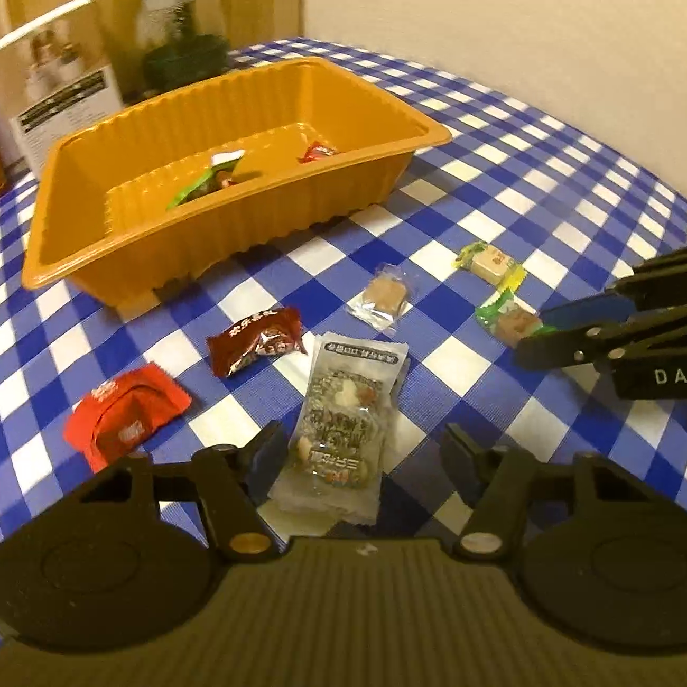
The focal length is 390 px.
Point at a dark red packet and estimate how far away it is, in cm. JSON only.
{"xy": [269, 332], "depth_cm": 20.1}
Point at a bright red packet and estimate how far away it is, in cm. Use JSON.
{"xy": [122, 414], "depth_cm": 15.9}
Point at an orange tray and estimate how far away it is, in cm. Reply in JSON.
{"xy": [113, 244], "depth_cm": 16.4}
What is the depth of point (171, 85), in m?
0.410
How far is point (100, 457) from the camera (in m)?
0.146
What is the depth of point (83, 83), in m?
0.285
